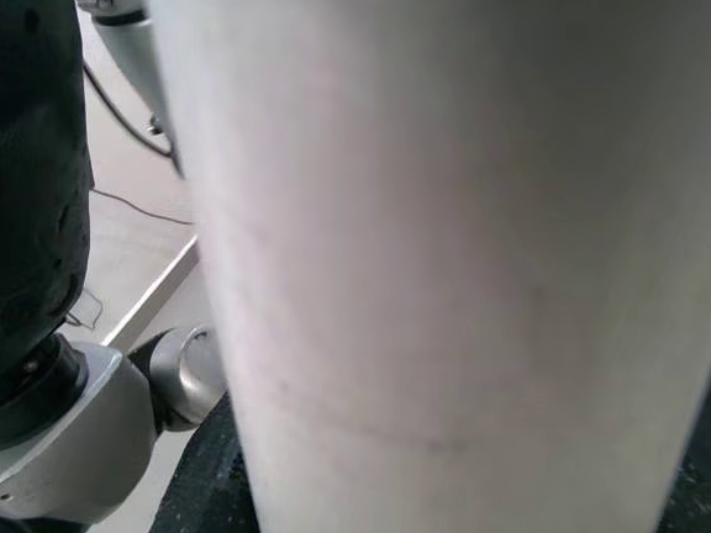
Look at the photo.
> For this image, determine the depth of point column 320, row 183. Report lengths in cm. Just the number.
4.6
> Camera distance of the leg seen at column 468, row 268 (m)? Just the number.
0.046
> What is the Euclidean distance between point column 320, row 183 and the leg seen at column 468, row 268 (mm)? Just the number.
16
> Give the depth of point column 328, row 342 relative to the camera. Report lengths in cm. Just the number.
5.2
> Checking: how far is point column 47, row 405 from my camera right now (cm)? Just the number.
23.2
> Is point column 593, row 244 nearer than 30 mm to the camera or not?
no
